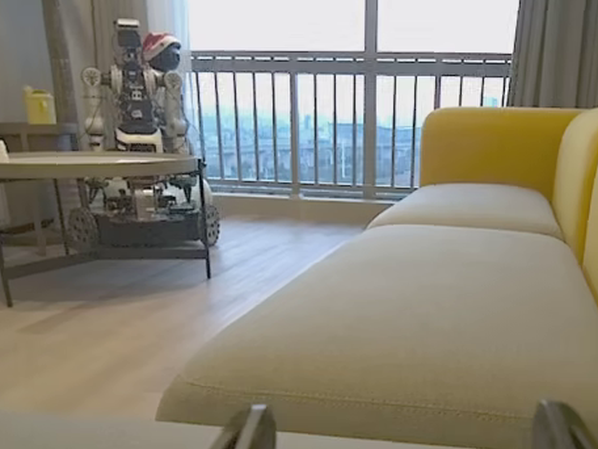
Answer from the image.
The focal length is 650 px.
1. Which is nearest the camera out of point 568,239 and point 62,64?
point 568,239
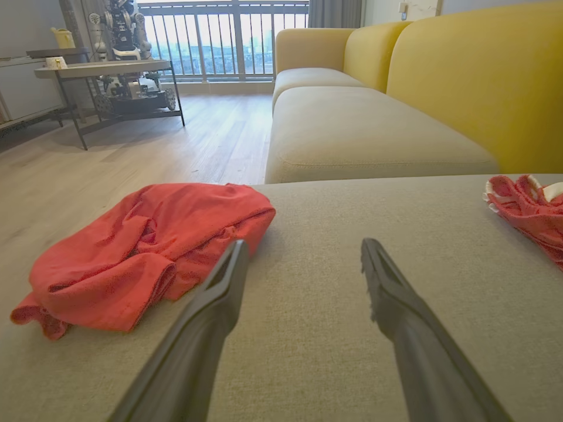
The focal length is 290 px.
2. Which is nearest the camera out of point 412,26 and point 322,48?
point 412,26
